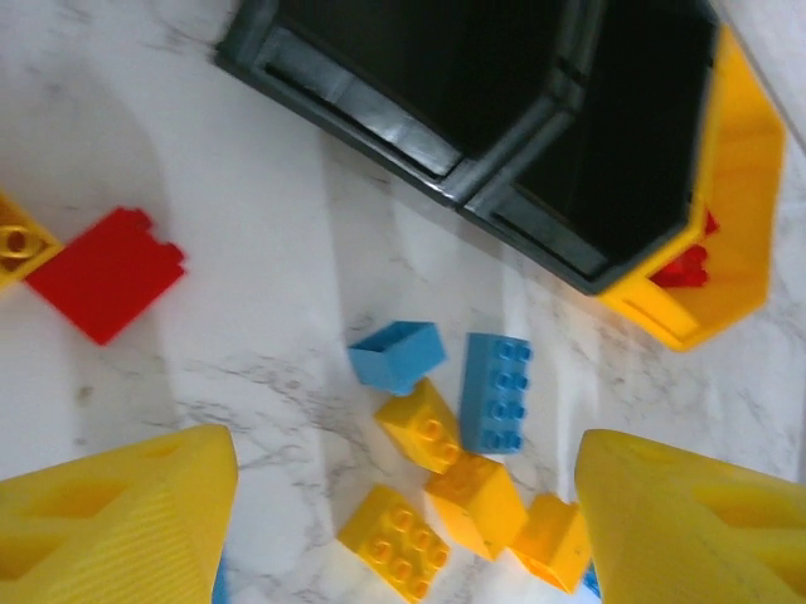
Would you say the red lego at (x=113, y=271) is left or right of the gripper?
Left

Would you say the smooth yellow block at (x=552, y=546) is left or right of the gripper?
Right

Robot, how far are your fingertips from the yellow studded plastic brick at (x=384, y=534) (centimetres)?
14.6 cm

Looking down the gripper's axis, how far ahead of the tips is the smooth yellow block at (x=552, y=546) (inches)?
4.1 in

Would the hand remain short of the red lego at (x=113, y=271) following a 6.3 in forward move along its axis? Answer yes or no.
No

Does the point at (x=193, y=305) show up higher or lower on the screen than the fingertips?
Higher

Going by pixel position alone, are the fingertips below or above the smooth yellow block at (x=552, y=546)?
Above

